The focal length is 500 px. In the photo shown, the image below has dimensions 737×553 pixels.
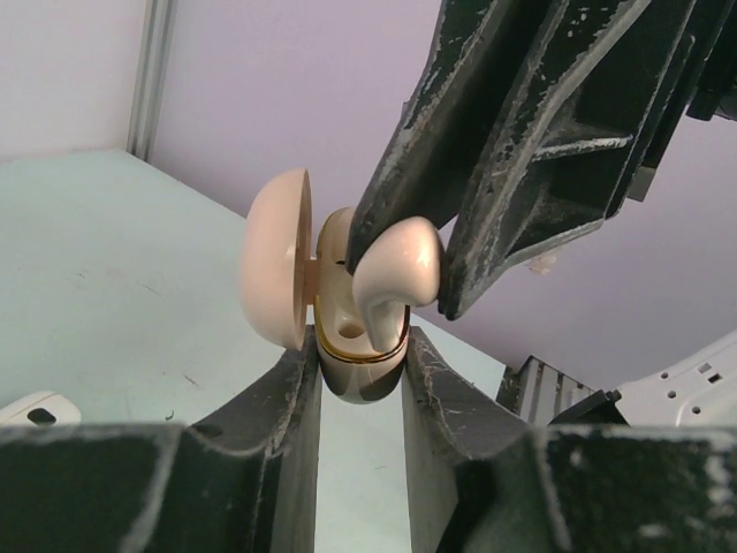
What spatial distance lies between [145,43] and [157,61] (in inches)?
1.17

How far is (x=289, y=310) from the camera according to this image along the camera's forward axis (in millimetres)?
101

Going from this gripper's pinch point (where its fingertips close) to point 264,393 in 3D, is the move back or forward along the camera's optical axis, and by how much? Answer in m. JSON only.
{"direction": "back", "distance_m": 0.055}

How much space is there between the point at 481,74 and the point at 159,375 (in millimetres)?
430

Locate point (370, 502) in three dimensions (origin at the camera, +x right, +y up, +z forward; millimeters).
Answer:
(1, -191, 415)

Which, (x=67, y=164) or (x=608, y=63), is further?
(x=67, y=164)

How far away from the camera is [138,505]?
34 millimetres

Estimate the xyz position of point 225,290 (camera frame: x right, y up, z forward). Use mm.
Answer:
(-171, -17, 592)

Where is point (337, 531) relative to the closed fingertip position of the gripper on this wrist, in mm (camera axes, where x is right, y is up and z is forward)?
(-23, -179, 231)

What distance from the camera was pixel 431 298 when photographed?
8.4cm

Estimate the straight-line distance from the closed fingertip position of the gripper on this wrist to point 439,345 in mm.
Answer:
526

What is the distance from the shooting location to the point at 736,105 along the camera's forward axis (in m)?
0.204

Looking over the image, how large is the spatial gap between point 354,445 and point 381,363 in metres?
0.378

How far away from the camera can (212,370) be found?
1.564 feet

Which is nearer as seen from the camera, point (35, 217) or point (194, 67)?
point (35, 217)

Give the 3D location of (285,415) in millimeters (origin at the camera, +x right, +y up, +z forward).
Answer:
(-14, -24, 84)

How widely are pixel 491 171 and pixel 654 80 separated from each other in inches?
2.46

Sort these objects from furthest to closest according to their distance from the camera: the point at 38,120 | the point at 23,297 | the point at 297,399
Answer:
the point at 38,120 → the point at 23,297 → the point at 297,399

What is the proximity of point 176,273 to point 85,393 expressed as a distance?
0.681ft

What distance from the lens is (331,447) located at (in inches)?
17.66

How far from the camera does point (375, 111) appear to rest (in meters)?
0.691

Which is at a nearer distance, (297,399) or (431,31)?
(297,399)

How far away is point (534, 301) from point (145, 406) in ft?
1.663

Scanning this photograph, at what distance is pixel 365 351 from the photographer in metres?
0.109

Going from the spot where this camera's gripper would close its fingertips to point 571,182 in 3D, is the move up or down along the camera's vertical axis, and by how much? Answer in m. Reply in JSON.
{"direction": "up", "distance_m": 0.043}

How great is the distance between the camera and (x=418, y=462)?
9.5 cm

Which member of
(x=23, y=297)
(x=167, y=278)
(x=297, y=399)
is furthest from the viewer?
(x=167, y=278)
